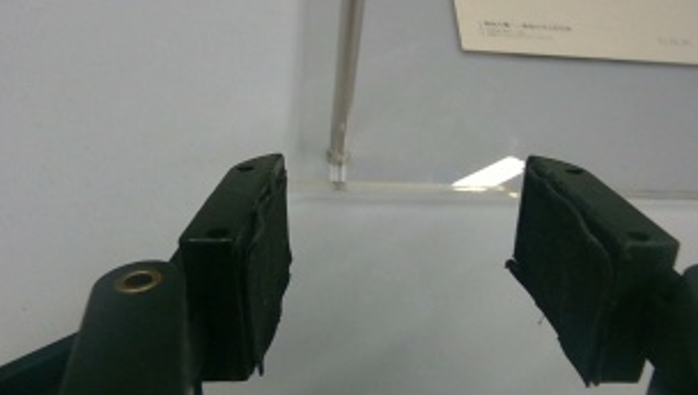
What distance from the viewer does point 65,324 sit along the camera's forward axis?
0.14 metres

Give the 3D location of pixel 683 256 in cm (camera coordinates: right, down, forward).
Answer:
(11.6, 2.0, 16.6)

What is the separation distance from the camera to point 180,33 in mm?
213

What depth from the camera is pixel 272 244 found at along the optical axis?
92 mm

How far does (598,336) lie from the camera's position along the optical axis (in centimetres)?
7.7

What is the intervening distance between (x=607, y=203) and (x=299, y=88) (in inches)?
5.46

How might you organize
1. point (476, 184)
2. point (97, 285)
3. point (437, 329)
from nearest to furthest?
point (97, 285)
point (437, 329)
point (476, 184)

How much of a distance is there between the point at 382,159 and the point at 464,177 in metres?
0.03

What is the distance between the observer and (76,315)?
0.475 ft

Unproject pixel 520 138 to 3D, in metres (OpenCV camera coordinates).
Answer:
(0.066, -0.023, 0.190)

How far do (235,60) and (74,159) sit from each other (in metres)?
0.07

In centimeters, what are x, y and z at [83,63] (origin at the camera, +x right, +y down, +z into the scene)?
(-10.3, -5.2, 20.1)

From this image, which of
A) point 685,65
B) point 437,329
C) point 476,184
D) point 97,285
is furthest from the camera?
point 685,65

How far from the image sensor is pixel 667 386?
6.7cm

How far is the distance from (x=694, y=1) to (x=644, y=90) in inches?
3.22

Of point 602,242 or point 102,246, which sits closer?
point 602,242

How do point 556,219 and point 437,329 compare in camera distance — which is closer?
point 556,219

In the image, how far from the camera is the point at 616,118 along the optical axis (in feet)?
0.65

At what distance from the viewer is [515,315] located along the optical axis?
0.15 metres

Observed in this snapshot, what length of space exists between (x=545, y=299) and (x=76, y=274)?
0.436 ft

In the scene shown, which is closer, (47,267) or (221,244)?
(221,244)

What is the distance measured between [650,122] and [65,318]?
221 millimetres

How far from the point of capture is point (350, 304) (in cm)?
15.1
